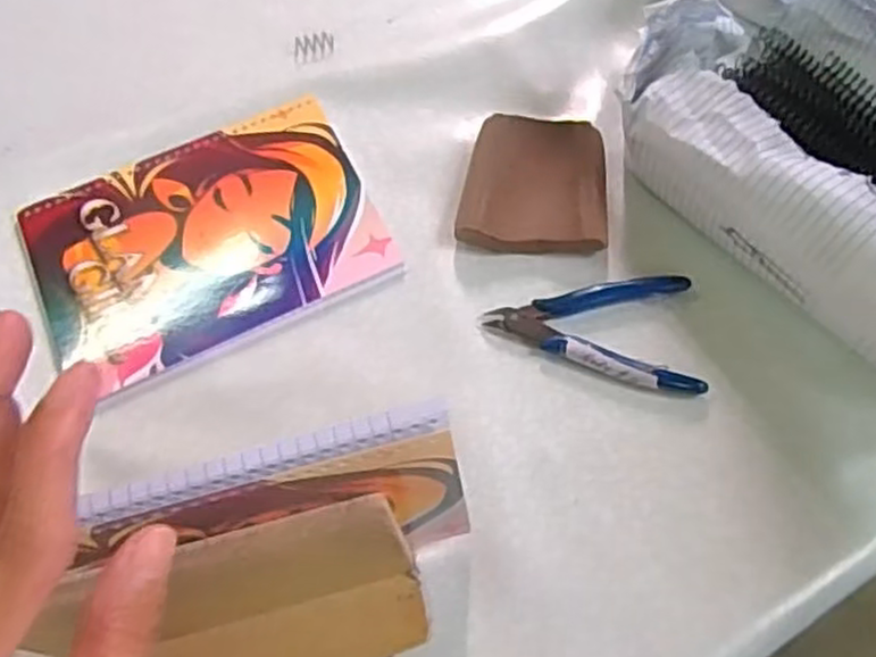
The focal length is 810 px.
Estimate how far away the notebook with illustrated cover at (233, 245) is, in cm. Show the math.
Opposite edges: (41, 313), (361, 176)
Actual size across the view: about 21.1 cm
Apparent size = sqrt((361 - 41)^2 + (313 - 176)^2) = 348 px
Depth = focal length * actual size / apparent size = 810 * 21.1 / 348 = 49.1 cm
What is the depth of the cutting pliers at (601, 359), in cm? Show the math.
Opposite edges: (481, 321), (691, 290)
Actual size across the view: about 12.1 cm
Apparent size = sqrt((691 - 481)^2 + (321 - 290)^2) = 212 px
Depth = focal length * actual size / apparent size = 810 * 12.1 / 212 = 46.2 cm
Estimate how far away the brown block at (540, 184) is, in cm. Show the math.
Opposite edges: (460, 194), (607, 194)
Actual size across the view: about 9.1 cm
Apparent size = 607 - 460 = 147 px
Depth = focal length * actual size / apparent size = 810 * 9.1 / 147 = 50.1 cm
